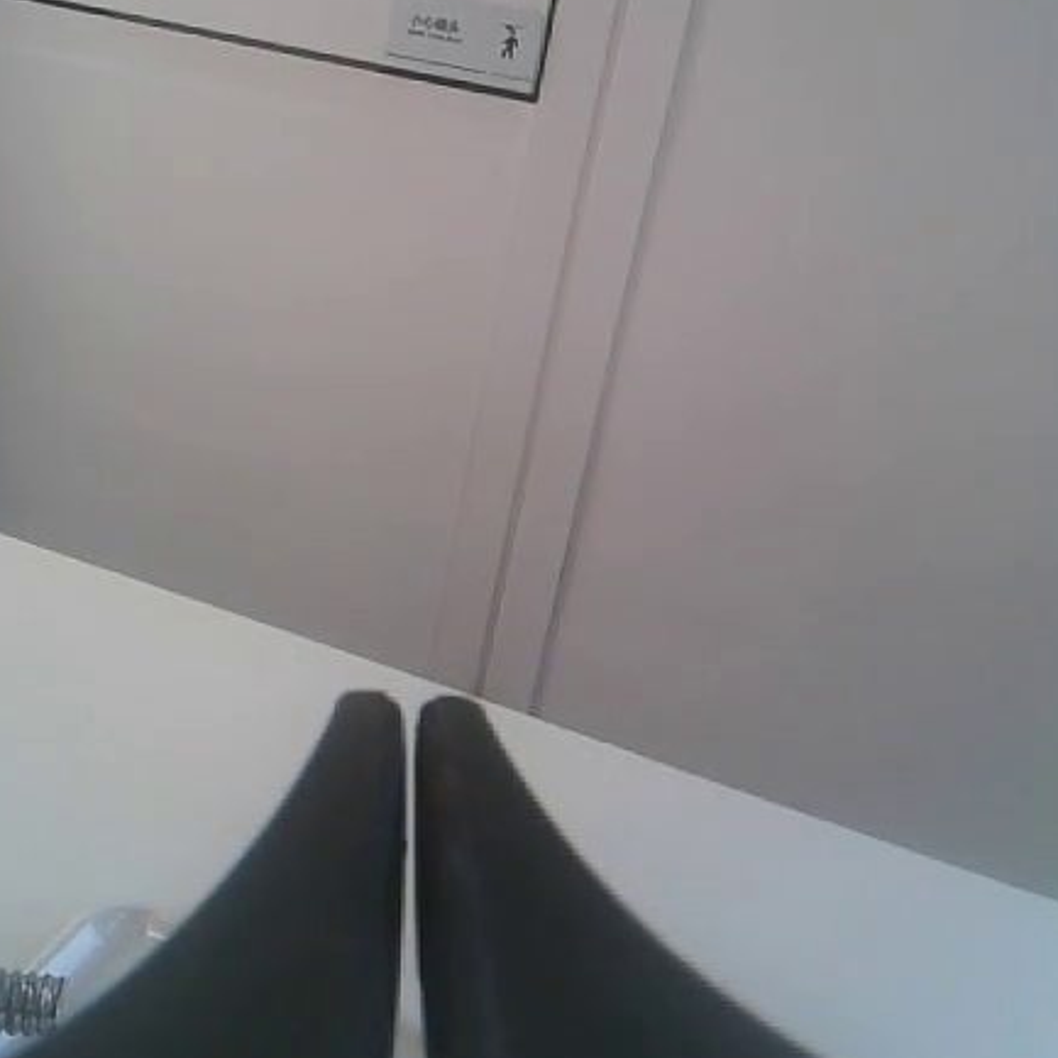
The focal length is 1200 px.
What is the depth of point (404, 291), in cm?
131.1
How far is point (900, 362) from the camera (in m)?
1.13
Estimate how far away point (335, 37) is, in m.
1.25
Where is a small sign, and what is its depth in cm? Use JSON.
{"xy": [465, 30], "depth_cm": 119.1}
